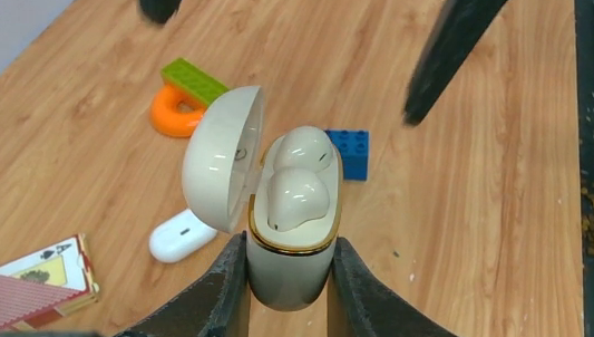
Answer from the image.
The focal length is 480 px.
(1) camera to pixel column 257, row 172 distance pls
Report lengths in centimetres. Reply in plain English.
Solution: Roughly 12.9 cm from the viewpoint.
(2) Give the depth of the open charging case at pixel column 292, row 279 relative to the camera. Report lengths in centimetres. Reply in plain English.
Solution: Maybe 11.3 cm.
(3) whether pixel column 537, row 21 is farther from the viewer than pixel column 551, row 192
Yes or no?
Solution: Yes.
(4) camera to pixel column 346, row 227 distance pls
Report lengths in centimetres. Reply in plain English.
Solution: Pixel column 346, row 227 sits about 45.0 cm away.
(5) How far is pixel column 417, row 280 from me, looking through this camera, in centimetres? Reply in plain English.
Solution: I'd say 41.2 cm.
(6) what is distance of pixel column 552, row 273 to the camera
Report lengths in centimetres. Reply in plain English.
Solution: Roughly 40.5 cm.
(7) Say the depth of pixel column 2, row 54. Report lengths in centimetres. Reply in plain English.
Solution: I'd say 64.3 cm.
